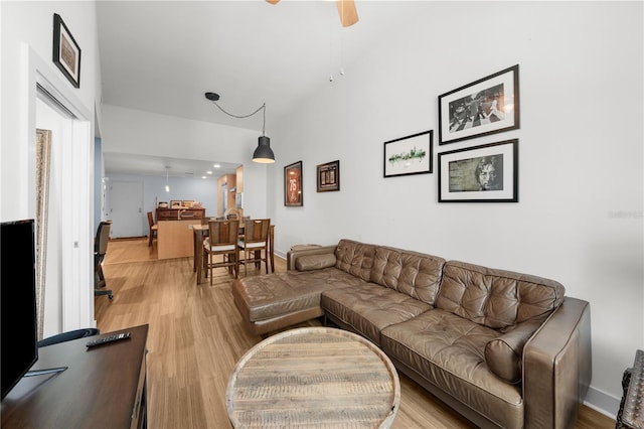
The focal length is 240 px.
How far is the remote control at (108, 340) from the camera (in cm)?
104.1
